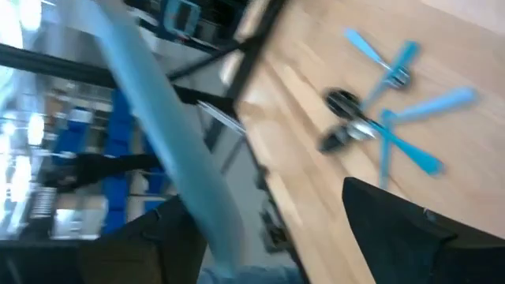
fingertips → the light-blue handle at pixel (357, 39) - 391 mm
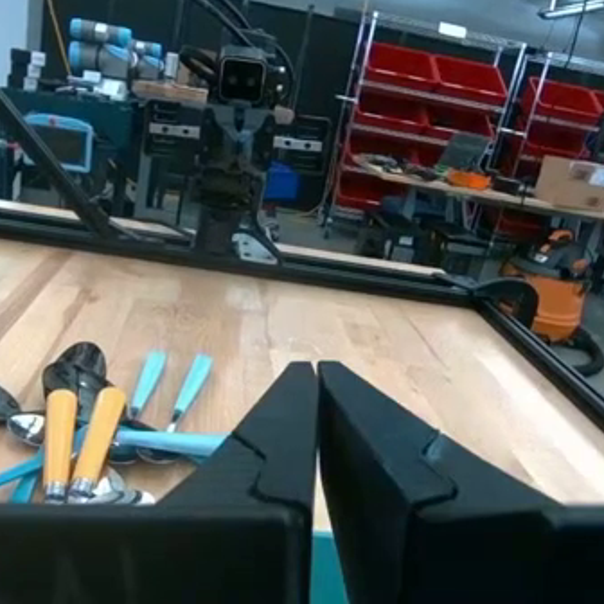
fingertips → the orange handle at pixel (112, 398) - 311 mm
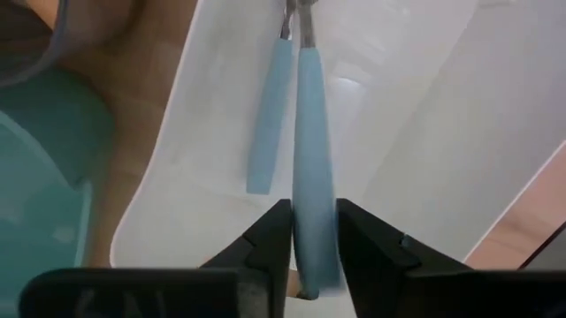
fingertips → the teal bin at pixel (56, 119) - 99 mm
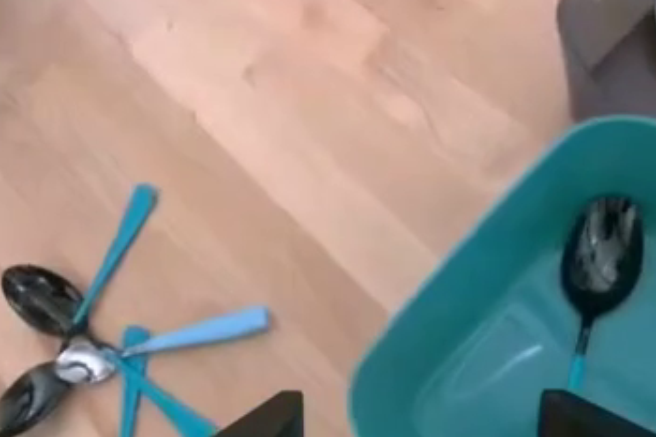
fingertips → the light-blue utensil at pixel (135, 332) - 349 mm
